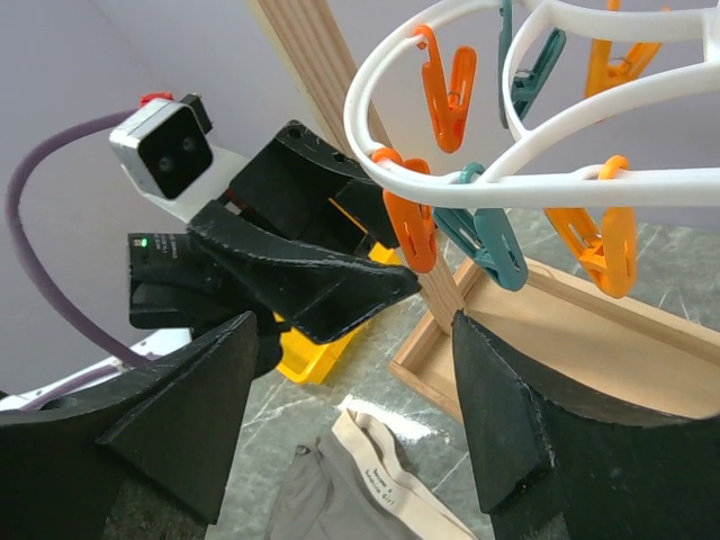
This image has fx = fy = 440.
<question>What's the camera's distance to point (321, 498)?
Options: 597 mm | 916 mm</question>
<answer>597 mm</answer>
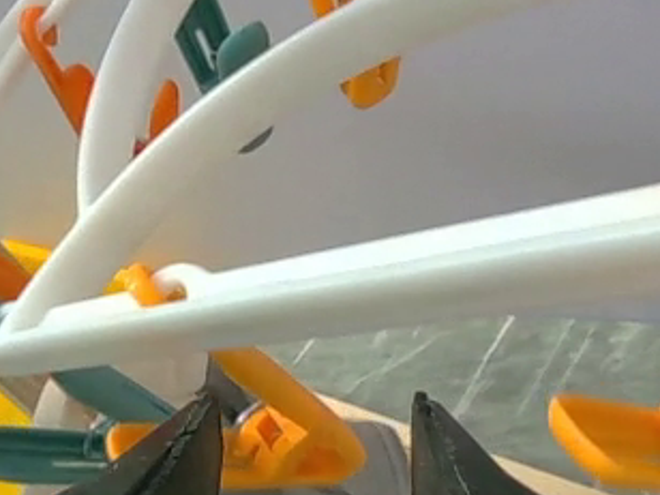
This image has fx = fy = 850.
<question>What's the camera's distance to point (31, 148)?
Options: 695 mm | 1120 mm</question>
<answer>695 mm</answer>
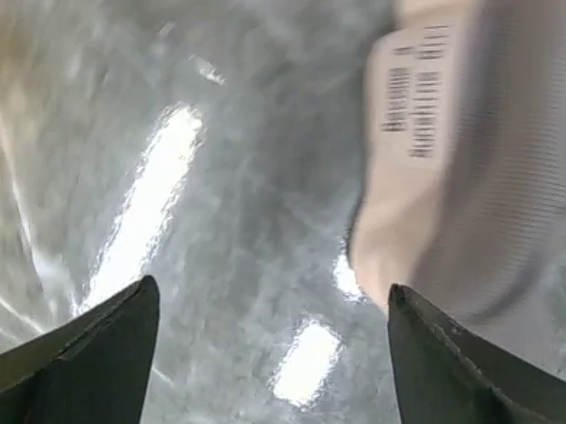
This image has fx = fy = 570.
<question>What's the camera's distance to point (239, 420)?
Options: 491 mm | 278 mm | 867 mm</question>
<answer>278 mm</answer>
